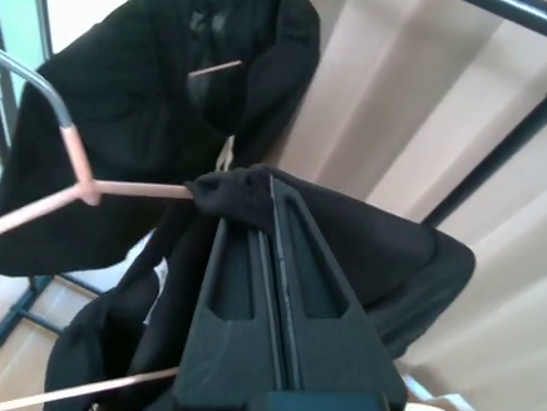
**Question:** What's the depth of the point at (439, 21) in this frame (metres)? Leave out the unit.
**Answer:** 0.629

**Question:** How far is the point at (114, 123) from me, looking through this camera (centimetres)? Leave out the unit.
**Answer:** 46.4

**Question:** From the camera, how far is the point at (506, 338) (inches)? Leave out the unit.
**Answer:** 42.2

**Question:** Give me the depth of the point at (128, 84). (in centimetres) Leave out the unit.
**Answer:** 44.5

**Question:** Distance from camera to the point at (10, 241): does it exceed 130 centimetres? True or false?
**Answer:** false

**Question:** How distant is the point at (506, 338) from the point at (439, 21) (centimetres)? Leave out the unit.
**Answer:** 82.3

